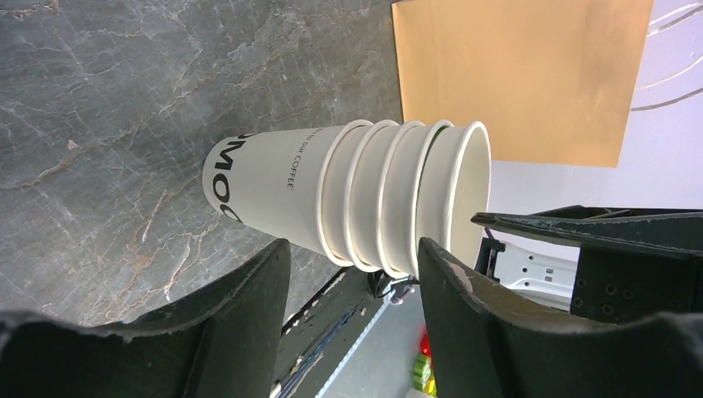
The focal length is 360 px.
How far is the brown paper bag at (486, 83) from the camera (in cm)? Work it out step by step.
Real span ≈ 26.6 cm
Opposite edges: (400, 83), (634, 83)
Span in pixels = 634 - 400 = 234 px
Depth = focal length * real span / span in pixels = 360 * 26.6 / 234 = 40.9 cm
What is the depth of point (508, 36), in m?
0.406
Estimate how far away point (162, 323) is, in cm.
6.5
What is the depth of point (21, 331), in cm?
3.4
